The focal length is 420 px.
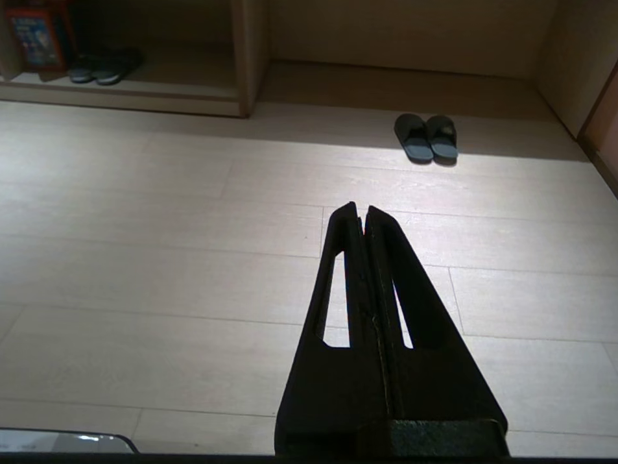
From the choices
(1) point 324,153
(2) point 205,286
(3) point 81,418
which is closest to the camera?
(3) point 81,418

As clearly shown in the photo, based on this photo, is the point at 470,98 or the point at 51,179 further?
the point at 470,98

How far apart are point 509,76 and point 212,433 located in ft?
6.07

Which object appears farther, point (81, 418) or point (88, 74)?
point (88, 74)

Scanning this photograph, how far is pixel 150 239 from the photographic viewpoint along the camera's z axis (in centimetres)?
105.6

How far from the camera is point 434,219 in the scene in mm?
1141

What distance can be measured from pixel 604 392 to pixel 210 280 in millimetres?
850

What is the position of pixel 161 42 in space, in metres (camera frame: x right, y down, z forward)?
(-0.612, -0.786, 1.752)

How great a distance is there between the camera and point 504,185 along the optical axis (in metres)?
1.26

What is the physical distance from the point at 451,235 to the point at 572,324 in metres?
0.35

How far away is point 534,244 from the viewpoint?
107.8 cm

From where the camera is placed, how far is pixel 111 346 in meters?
0.83

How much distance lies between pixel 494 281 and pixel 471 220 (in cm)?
21.7

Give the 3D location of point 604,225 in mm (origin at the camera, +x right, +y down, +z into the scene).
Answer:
(845, -19, 1141)

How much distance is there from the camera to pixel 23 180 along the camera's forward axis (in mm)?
1205

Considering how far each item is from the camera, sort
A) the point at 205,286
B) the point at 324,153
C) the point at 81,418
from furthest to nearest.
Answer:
the point at 324,153 → the point at 205,286 → the point at 81,418

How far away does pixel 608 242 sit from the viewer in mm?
1089

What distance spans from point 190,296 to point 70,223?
0.41 meters

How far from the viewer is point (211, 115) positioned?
4.894 feet

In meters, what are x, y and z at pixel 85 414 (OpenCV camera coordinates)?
(-0.387, 0.316, 0.734)

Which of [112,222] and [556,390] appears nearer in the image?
[556,390]

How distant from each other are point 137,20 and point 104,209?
3.472 feet

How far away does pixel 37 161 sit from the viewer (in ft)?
4.16
